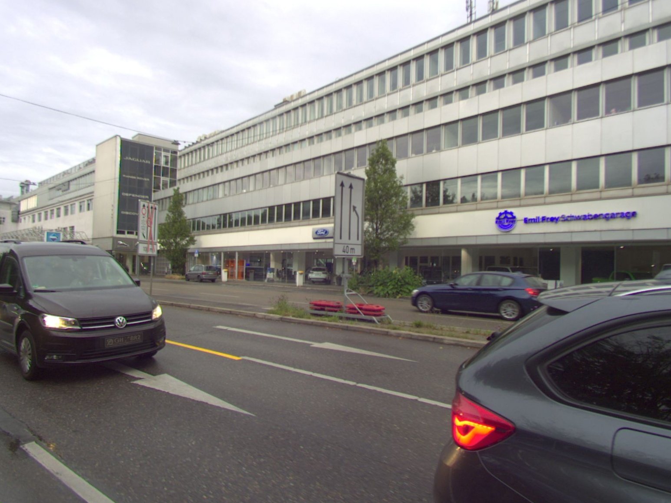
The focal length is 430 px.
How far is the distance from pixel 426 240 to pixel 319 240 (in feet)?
33.0

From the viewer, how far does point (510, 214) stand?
980 inches

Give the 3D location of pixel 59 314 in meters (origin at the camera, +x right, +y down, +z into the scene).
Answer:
(-3.36, 0.75, 5.02)

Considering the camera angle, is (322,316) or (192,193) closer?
(322,316)

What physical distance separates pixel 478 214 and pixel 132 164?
168 ft

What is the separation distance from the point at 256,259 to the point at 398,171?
137 ft

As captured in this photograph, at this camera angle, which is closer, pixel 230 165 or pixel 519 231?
pixel 519 231

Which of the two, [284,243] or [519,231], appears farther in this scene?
[284,243]

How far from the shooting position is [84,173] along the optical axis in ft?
219

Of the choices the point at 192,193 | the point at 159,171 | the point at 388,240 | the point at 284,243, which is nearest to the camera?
the point at 388,240

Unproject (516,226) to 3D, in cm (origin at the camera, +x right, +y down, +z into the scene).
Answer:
(983, -132, 2461)

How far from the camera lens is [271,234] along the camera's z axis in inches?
1597

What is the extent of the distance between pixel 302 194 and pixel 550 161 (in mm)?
19923

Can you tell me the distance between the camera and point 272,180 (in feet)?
151

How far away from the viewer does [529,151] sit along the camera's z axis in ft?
79.8

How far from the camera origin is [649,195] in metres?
20.6

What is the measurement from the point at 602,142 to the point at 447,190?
9.87 meters

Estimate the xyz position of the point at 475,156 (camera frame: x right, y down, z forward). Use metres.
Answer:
(8.26, -5.49, 26.61)

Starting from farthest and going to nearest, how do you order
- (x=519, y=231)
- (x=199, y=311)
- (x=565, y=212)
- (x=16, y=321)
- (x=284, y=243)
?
1. (x=284, y=243)
2. (x=519, y=231)
3. (x=565, y=212)
4. (x=199, y=311)
5. (x=16, y=321)

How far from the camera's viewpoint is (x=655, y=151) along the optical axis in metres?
22.3

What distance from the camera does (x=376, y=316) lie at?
400 inches

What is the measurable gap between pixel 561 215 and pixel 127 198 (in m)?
55.0

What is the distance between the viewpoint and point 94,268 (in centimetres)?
731
